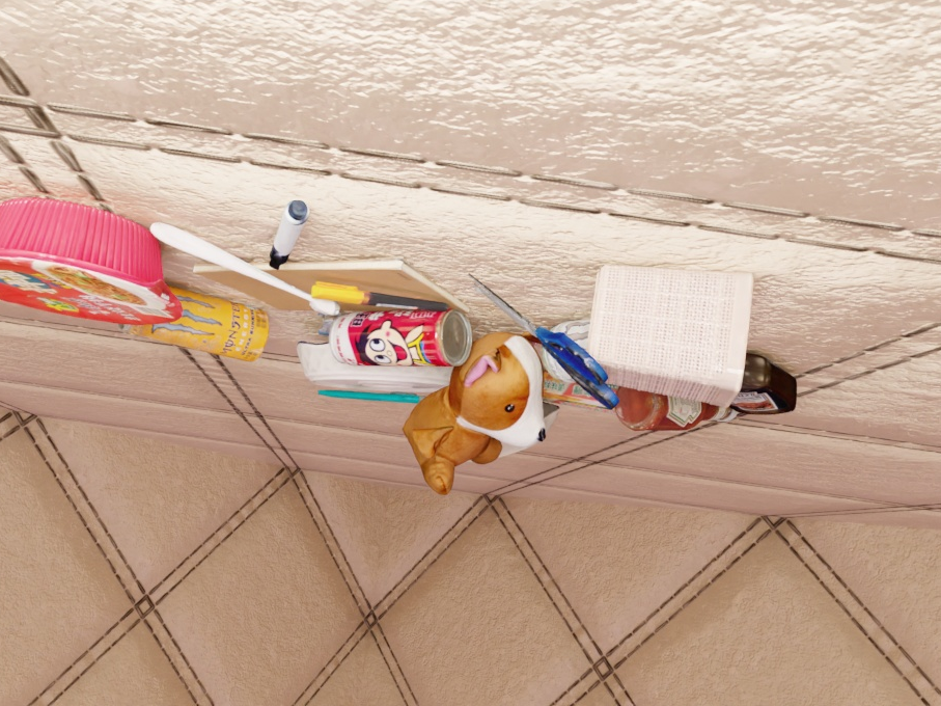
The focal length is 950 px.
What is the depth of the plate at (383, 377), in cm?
106.4
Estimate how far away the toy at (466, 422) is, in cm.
94.3
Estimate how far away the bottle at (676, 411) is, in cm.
104.5
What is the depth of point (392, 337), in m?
0.876
